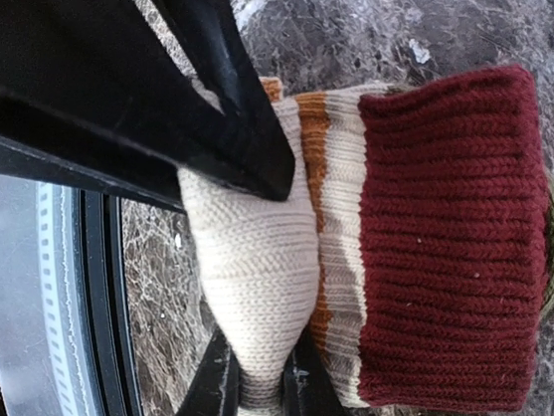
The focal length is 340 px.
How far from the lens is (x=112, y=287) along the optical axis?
0.156 m

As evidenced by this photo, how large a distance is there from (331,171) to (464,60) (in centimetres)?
4.6

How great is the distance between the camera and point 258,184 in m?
0.069

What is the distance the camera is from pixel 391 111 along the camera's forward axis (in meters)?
0.073

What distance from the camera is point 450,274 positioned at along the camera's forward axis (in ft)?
0.219

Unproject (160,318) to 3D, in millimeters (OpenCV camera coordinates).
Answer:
(-49, 47, 133)

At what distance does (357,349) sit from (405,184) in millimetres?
41

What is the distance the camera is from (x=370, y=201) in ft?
0.254

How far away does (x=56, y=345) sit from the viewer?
0.199 metres

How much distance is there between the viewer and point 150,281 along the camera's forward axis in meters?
0.137

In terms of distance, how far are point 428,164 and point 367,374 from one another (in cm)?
5.1

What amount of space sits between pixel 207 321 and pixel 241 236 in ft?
0.203

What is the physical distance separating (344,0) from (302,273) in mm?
81

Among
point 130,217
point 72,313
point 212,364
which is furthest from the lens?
point 72,313

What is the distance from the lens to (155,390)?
13.6 centimetres

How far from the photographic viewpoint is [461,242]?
6.5 cm

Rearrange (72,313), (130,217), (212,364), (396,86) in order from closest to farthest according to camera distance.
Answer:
(212,364), (396,86), (130,217), (72,313)

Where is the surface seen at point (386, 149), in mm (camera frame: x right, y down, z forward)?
(25, -13, 75)

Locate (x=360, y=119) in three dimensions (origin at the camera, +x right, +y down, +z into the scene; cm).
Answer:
(2.0, -2.1, 7.8)

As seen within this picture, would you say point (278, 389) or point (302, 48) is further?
point (302, 48)

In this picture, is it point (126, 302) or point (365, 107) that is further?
point (126, 302)

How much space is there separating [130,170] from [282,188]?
0.032 meters
